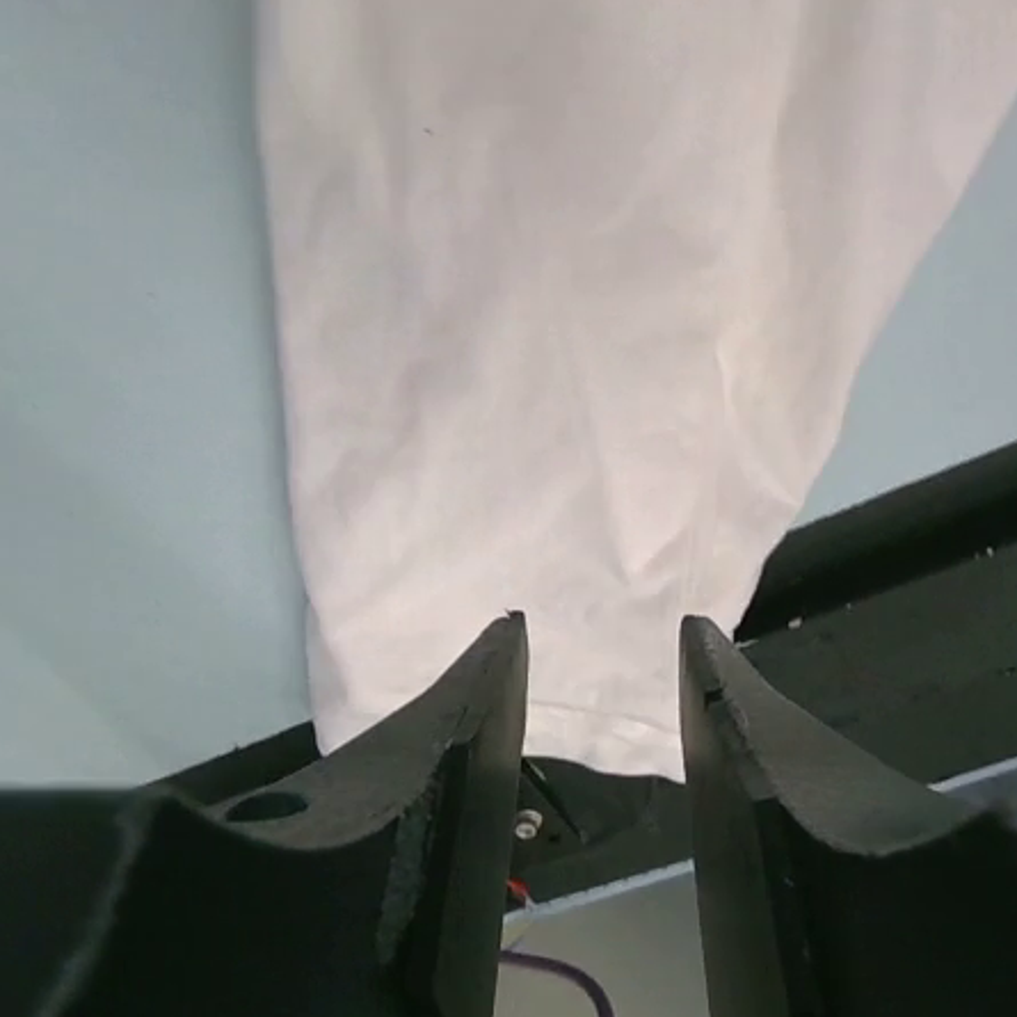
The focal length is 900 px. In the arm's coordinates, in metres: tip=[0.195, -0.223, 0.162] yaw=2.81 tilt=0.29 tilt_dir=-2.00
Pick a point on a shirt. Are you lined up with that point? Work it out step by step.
Shirt: pixel (604, 316)
Going straight down, the gripper lands at: (590, 323)
Gap right in the image: about 0.003 m
Gap up in the image: about 0.002 m
Image right, in the arm's axes = (cos(yaw), sin(yaw)) = (cos(2.81), sin(2.81)) = (-0.946, 0.326)
Image up, in the arm's axes = (-sin(yaw), cos(yaw)) = (-0.326, -0.946)
Move = gap right * image right + gap up * image up = 0.003 * (-0.946, 0.326) + 0.002 * (-0.326, -0.946) = (-0.003, -0.001) m
New position = tip + move = (0.195, -0.223) + (-0.003, -0.001) = (0.192, -0.224) m
Distance to move = sqrt((-0.003)^2 + (-0.001)^2) = 0.003 m
Lined up (within 0.02 m)? 0.003 < 0.02, so yes
